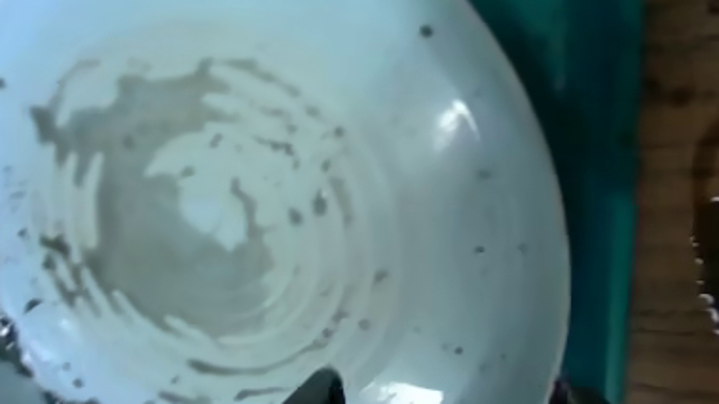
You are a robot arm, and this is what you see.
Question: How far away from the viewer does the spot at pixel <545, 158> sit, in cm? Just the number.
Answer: 13.3

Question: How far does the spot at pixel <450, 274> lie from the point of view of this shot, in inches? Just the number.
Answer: 5.9

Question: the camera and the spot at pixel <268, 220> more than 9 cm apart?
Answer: Yep

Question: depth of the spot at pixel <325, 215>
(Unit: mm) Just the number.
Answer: 155

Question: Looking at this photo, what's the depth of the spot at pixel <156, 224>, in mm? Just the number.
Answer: 172

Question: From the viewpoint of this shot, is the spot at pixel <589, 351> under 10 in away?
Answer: Yep

